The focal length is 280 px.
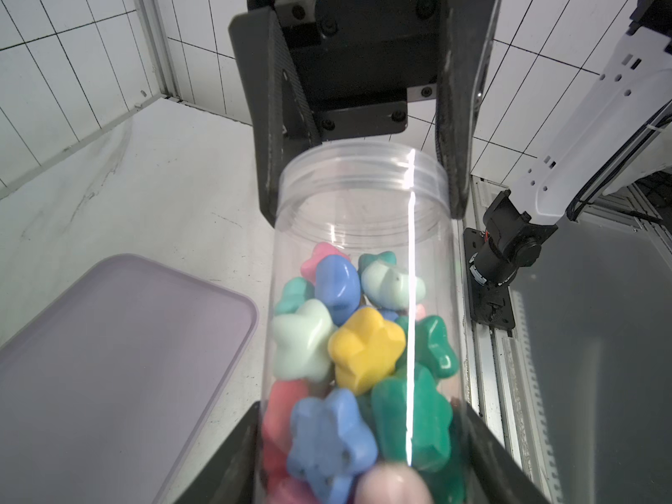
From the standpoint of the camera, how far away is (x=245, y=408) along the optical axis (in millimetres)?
313

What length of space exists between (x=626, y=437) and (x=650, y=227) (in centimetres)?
63.5

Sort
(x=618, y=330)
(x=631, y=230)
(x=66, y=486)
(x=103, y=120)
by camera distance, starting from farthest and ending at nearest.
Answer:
1. (x=631, y=230)
2. (x=103, y=120)
3. (x=618, y=330)
4. (x=66, y=486)

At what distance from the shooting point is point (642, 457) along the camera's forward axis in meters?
0.344

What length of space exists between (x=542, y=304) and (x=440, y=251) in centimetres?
52.4

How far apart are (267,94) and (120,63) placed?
26.81 inches

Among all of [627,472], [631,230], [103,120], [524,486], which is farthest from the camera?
[631,230]

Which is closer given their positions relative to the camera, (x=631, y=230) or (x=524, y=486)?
(x=524, y=486)

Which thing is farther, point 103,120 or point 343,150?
point 103,120

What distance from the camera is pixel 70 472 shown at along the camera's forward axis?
261 millimetres

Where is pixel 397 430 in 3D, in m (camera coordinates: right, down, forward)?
(0.014, 0.037, 0.062)

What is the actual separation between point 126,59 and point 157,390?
613 millimetres

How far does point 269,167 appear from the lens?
105 millimetres

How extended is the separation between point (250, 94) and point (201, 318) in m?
0.317

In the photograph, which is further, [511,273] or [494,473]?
[511,273]

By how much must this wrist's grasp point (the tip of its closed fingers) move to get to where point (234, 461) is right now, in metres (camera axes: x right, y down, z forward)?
(-0.031, -0.004, -0.025)

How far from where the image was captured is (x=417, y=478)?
0.194 feet

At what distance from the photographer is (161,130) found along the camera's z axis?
1.935ft

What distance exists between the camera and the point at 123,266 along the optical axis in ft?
1.286

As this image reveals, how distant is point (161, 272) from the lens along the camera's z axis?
1.299 ft

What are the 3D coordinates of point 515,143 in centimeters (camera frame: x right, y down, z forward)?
(40.8, -23.1, 61.4)

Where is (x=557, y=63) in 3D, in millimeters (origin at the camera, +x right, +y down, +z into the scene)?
(415, -331, 502)

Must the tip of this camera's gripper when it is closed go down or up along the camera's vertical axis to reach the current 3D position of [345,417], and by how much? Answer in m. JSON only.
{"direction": "up", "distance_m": 0.017}

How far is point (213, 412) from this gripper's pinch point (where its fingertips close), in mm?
272

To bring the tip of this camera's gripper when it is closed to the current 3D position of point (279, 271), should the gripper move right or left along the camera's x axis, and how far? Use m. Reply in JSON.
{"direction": "left", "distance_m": 0.023}

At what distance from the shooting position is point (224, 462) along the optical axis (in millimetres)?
68

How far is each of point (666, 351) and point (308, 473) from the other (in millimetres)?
713
